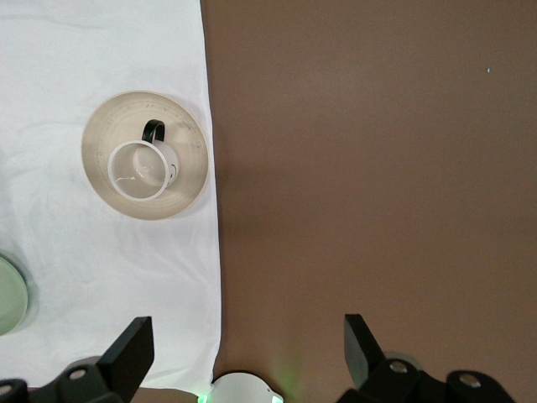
Centring the plate located at (118, 121) horizontally in the photo means moving it to the right.
For the dark handle to be centred across the width of the image, it must move to the right.
For horizontal centring in the image, the cup has to move to the right.
